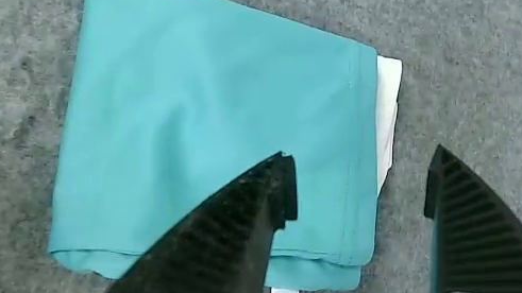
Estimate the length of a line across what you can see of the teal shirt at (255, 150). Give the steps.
Real size ≈ 18.6 cm
Edge pixels: (64, 121), (387, 170)
Size in pixels = √((387 − 64)² + (170 − 121)²) = 327 px
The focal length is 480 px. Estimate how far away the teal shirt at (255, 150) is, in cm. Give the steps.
Distance from the camera = focal length × real size / size in pixels = 480 × 18.6 / 327 = 27.3 cm
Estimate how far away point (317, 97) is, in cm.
27.3
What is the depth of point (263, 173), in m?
0.123
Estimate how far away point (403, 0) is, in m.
0.365
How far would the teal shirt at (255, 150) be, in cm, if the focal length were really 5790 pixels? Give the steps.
Distance from the camera = focal length × real size / size in pixels = 5790 × 18.6 / 327 = 329.3 cm
